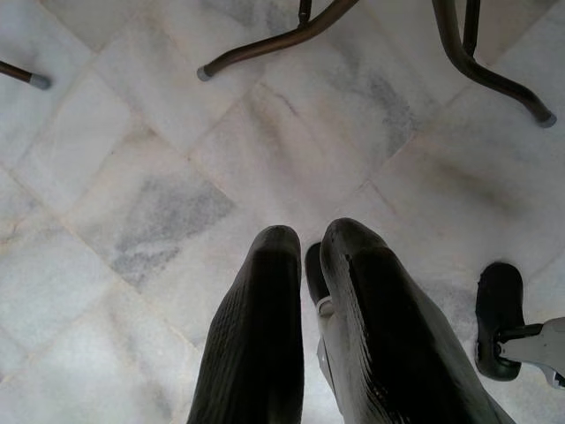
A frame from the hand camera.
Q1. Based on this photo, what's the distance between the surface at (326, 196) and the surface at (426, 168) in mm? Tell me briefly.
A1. About 189 millimeters apart.

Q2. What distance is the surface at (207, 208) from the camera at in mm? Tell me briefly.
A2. Maybe 678 millimeters.

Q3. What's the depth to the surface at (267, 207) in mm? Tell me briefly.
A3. It's 670 millimeters away.

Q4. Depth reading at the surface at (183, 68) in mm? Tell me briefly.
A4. Depth: 701 millimeters.

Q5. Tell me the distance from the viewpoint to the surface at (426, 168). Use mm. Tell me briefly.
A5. 652 millimeters.

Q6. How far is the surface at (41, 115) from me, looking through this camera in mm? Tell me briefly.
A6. Roughly 722 millimeters.

